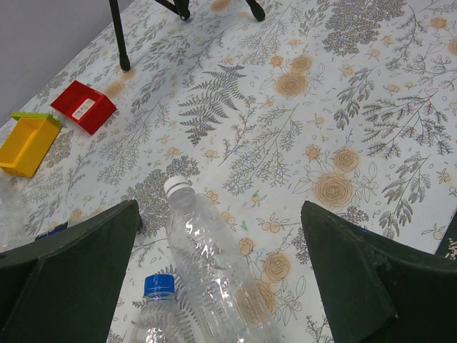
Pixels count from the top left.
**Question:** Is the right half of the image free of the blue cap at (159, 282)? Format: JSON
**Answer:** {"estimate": "yes"}

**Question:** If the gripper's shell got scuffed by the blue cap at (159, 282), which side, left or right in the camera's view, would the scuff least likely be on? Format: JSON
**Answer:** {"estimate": "right"}

